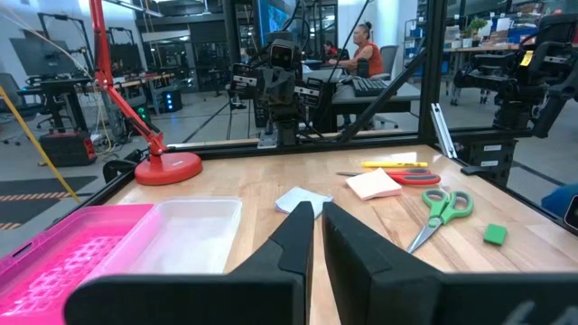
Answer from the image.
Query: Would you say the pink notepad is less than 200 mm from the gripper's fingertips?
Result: nope
